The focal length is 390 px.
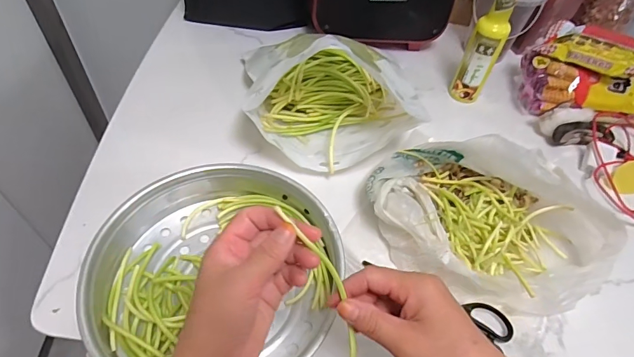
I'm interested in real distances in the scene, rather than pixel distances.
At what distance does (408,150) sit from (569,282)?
0.24 m

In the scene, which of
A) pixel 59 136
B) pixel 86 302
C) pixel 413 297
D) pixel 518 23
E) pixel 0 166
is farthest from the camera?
pixel 59 136

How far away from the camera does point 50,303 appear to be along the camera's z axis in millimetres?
430

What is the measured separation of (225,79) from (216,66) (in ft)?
0.11

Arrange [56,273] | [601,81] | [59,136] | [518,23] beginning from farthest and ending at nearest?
[59,136], [518,23], [601,81], [56,273]

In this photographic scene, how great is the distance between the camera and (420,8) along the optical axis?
2.338 feet

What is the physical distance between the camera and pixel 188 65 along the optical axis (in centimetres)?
79.2

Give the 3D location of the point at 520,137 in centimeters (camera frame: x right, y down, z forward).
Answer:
(35.5, -7.1, 68.3)

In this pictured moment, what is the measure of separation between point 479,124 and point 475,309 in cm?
38.4

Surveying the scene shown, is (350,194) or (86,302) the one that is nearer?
(86,302)

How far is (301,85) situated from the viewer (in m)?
0.59

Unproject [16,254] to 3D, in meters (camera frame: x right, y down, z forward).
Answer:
(-0.675, 0.170, 0.879)

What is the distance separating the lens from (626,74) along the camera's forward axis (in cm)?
61.0

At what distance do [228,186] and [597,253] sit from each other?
459 millimetres

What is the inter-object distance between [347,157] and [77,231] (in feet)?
1.17

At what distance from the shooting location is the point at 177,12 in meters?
0.80

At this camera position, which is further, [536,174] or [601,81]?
[601,81]

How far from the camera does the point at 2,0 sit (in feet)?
2.73

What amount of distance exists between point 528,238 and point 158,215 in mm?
465

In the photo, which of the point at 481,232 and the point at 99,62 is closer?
the point at 481,232

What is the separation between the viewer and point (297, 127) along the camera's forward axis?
601 millimetres

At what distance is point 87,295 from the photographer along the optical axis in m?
0.38

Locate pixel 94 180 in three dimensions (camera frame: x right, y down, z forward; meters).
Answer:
(-0.304, 0.002, 0.535)
